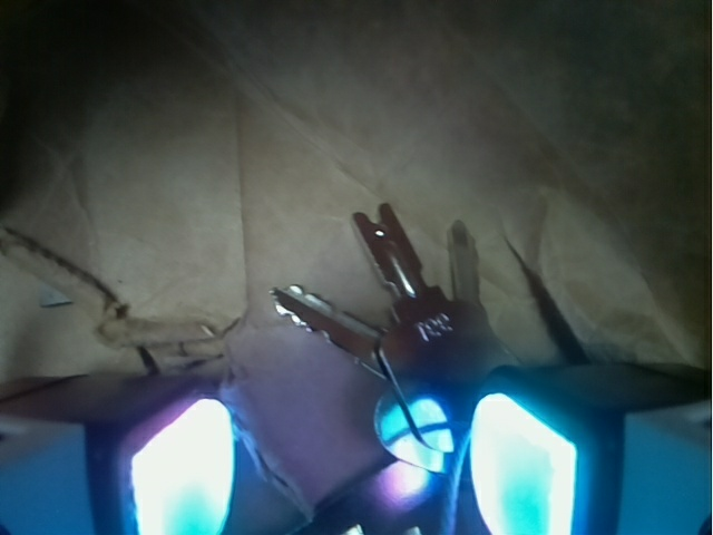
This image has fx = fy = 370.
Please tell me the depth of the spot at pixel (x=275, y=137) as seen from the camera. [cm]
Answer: 7.9 cm.
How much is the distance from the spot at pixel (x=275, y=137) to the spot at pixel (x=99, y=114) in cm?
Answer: 3.5 cm.
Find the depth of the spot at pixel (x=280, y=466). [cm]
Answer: 6.6 cm.
